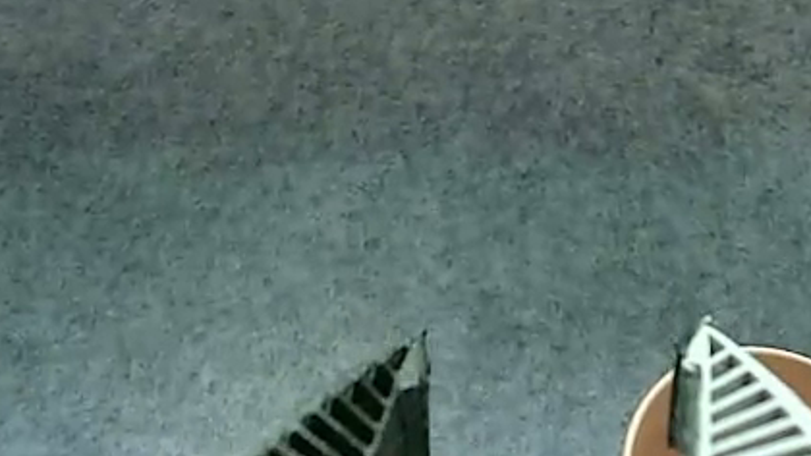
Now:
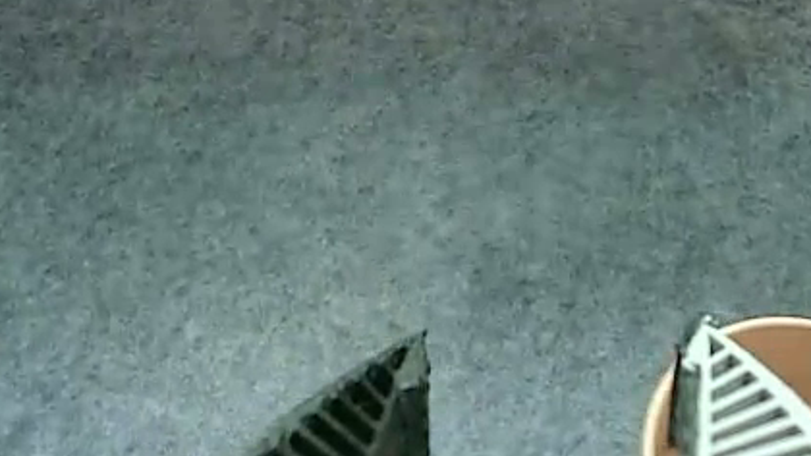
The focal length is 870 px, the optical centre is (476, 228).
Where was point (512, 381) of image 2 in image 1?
[507, 420]
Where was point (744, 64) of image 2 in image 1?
[721, 125]
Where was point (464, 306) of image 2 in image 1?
[462, 350]
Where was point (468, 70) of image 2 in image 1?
[468, 133]
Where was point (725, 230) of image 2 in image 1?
[705, 278]
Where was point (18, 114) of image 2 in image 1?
[51, 176]
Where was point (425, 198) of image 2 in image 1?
[427, 250]
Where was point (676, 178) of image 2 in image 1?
[660, 230]
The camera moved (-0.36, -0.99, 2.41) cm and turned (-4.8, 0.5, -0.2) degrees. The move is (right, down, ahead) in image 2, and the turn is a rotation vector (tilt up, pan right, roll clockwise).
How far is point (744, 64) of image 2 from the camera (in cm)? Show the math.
In image 1: (721, 125)
Lens distortion: small
Corrected for the turn = (721, 125) rotated by (4.8, -0.5, 0.2) degrees = (717, 51)
Disparity in x = 717 - 744 = -27 px
Pixels from centre = 717 - 476 = 241 px
Depth = (focal length * move right - pixels from centre * move ahead) / disparity = (870 * (-0.36) - 241 * 2.41) / (-27) = (-313.2 - 580.81) / (-27) = -894.01 / (-27) = 33.1 cm
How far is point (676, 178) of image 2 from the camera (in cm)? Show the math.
In image 1: (660, 230)
Lens distortion: small
Corrected for the turn = (660, 230) rotated by (4.8, -0.5, 0.2) degrees = (653, 158)
Disparity in x = 653 - 676 = -23 px
Pixels from centre = 653 - 476 = 177 px
Depth = (focal length * move right - pixels from centre * move ahead) / disparity = (870 * (-0.36) - 177 * 2.41) / (-23) = (-313.2 - 426.57) / (-23) = -739.77 / (-23) = 32.2 cm
